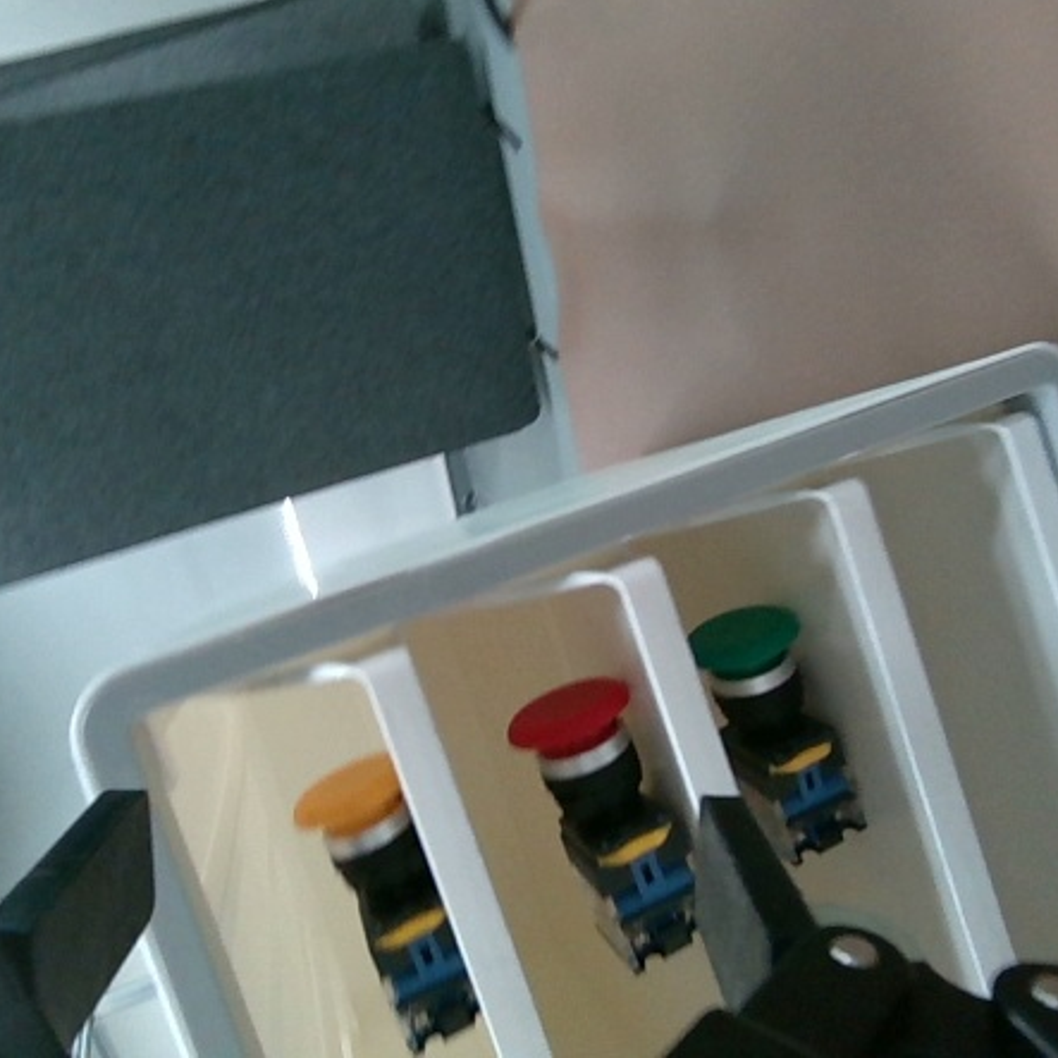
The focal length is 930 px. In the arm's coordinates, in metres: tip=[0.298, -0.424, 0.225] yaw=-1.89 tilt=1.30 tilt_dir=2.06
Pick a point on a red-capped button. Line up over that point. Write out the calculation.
Red-capped button: at (581, 784)
Going straight down, the gripper lands: right of the image
Error right in the image ~ -0.033 m
Error up in the image ~ -0.091 m
Image right, in the arm's axes = (cos(yaw), sin(yaw)) = (cos(-1.89), sin(-1.89)) = (-0.314, -0.949)
Image up, in the arm's axes = (-sin(yaw), cos(yaw)) = (0.949, -0.314)
Move = error right * image right + error up * image up = -0.033 * (-0.314, -0.949) + (-0.091) * (0.949, -0.314) = (-0.076, 0.060) m
Target = tip + move = (0.298, -0.424) + (-0.076, 0.060) = (0.222, -0.364) m
Length of the move = sqrt((-0.076)**2 + 0.060**2) = 0.097 m
Lined up to begin with (within 0.02 m)? 0.097 >= 0.02, so no
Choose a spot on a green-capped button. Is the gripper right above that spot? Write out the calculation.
Green-capped button: at (753, 691)
Going straight down, the gripper lands: right of the image
Error right in the image ~ -0.043 m
Error up in the image ~ -0.100 m
Image right, in the arm's axes = (cos(yaw), sin(yaw)) = (cos(-1.89), sin(-1.89)) = (-0.314, -0.949)
Image up, in the arm's axes = (-sin(yaw), cos(yaw)) = (0.949, -0.314)
Move = error right * image right + error up * image up = -0.043 * (-0.314, -0.949) + (-0.100) * (0.949, -0.314) = (-0.081, 0.072) m
Target = tip + move = (0.298, -0.424) + (-0.081, 0.072) = (0.217, -0.352) m
Length of the move = sqrt((-0.081)**2 + 0.072**2) = 0.108 m
Lined up (within 0.02 m)? 0.108 >= 0.02, so no
